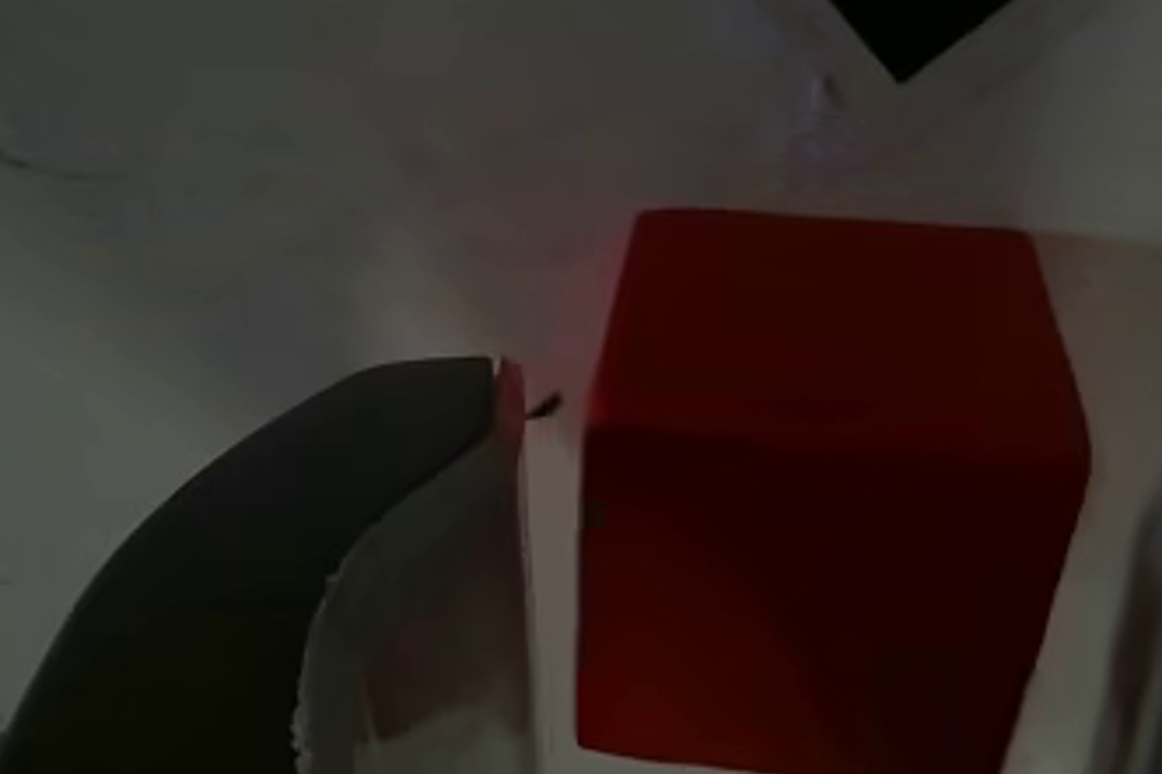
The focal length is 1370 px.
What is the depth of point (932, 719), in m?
0.11
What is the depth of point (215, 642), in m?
0.08
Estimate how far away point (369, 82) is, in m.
0.14
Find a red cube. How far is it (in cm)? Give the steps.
Position in the image: (817, 502)
Edge pixels: (583, 487), (1076, 519)
Span in pixels = sqrt((1076 - 583)^2 + (519 - 487)^2) = 494 px
Physical span ≈ 3.8 cm
Distance = focal length * physical span / span in pixels = 1370 * 3.8 / 494 = 10.5 cm
